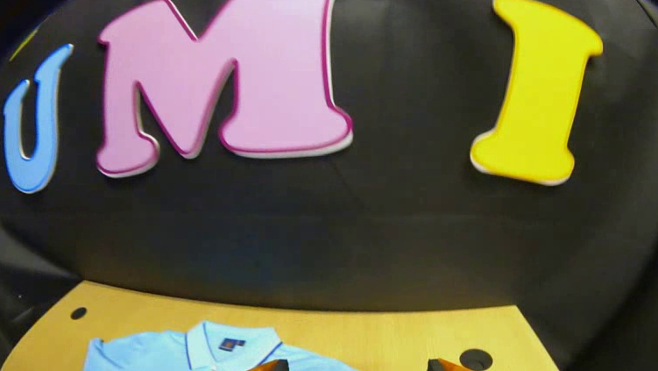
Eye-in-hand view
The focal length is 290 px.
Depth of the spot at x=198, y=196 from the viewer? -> About 30 cm
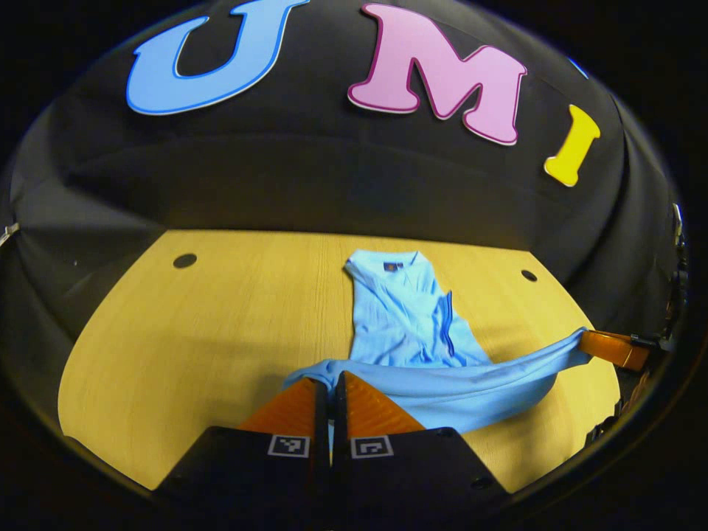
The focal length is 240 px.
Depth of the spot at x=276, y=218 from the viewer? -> About 49 cm
